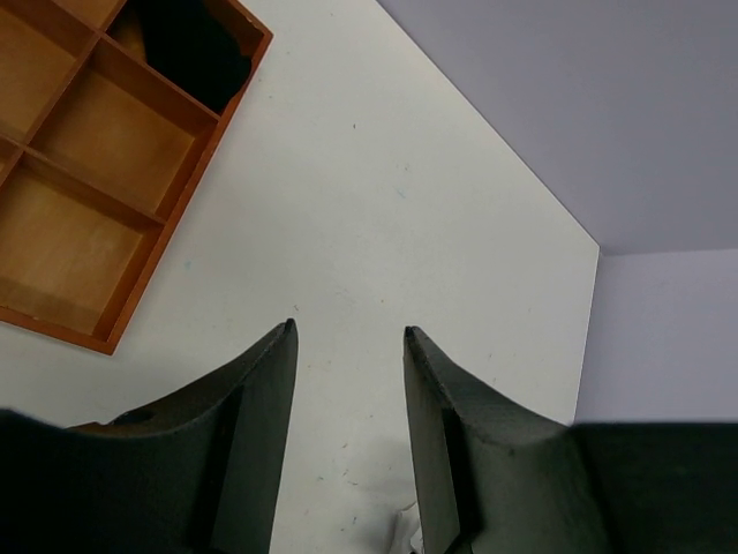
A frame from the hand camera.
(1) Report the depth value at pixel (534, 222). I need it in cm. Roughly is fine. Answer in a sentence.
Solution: The z-distance from the camera to pixel (534, 222) is 70 cm.
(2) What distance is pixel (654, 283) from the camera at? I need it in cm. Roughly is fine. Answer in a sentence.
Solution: Pixel (654, 283) appears at a camera distance of 81 cm.
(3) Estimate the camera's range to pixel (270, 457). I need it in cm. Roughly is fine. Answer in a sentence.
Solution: The camera is separated from pixel (270, 457) by 11 cm.
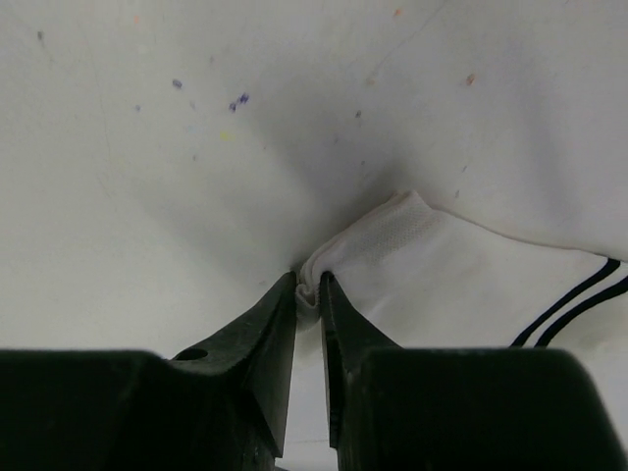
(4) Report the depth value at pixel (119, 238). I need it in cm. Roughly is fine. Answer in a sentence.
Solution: The z-distance from the camera to pixel (119, 238) is 13 cm.
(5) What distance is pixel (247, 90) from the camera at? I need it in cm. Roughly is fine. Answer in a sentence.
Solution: Pixel (247, 90) appears at a camera distance of 10 cm.
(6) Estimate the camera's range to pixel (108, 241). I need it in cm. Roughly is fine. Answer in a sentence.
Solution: The camera is separated from pixel (108, 241) by 13 cm.
